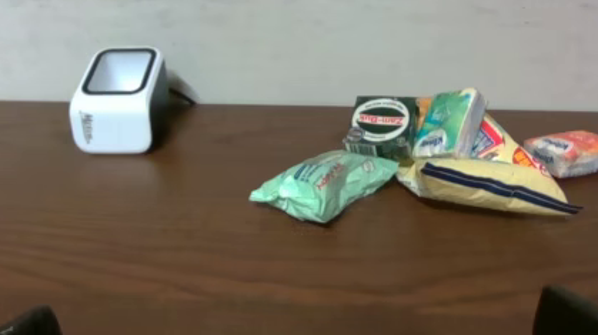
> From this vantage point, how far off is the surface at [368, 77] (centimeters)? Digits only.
59.3
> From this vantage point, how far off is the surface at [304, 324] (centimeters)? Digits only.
30.6
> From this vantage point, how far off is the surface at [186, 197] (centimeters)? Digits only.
43.5
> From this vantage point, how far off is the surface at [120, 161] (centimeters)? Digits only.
49.6
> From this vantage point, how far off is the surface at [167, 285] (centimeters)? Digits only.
33.7
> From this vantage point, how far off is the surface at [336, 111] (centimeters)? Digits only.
60.2
